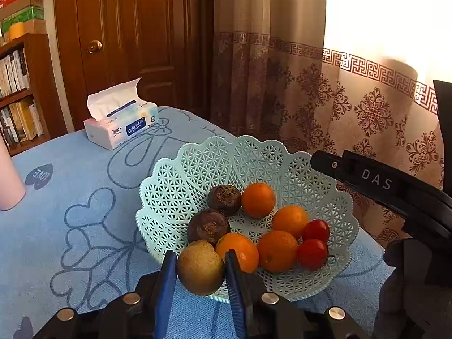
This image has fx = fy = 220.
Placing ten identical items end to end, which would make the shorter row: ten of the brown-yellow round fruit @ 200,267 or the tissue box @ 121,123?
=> the brown-yellow round fruit
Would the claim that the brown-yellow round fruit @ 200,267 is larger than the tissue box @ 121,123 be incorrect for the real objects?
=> yes
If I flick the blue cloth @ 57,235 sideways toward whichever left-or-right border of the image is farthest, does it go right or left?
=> right
